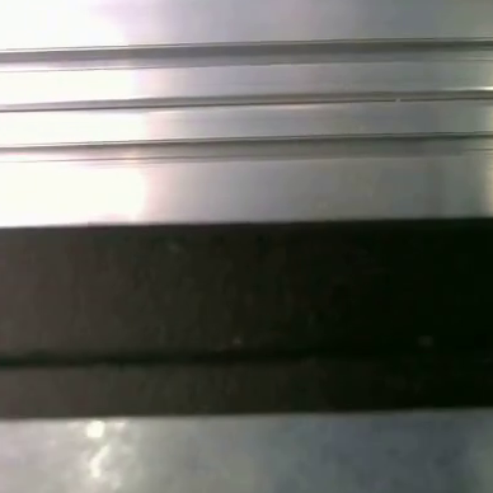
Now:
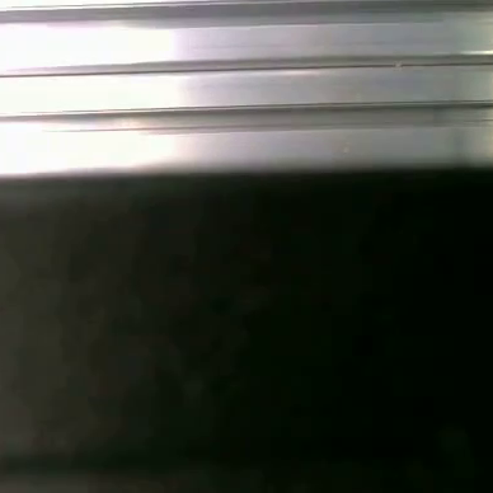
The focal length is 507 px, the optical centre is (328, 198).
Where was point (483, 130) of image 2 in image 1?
[474, 158]
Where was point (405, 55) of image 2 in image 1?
[405, 91]
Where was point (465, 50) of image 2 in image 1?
[459, 86]
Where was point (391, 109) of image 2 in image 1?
[392, 140]
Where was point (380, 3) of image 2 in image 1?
[381, 44]
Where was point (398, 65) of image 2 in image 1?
[398, 100]
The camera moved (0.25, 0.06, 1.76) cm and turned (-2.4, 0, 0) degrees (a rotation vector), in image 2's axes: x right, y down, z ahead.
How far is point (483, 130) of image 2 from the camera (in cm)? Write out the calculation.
Same point in image 1: (474, 158)
Lens distortion: small
Without the rotation = (474, 158) rotated by (2.4, 0, 0) degrees = (475, 137)
Disparity in x = 475 − 483 = -8 px, too small to triangulate
Depth by eye ≈ 19.4 cm
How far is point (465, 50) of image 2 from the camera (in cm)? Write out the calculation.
Same point in image 1: (459, 86)
Lens distortion: small
Without the rotation = (459, 86) rotated by (2.4, 0, 0) degrees = (460, 64)
Disparity in y = 64 − 50 = 14 px
Pixels from centre = 64 − 198 = -134 px
Depth = (focal length × move down − pixels from centre × move ahead) / disparity = (507 × 0.06 − (-134) × 1.76) / 14 = (30.42 − (-235.84)) / 14 = 266.26 / 14 = 19.0 cm
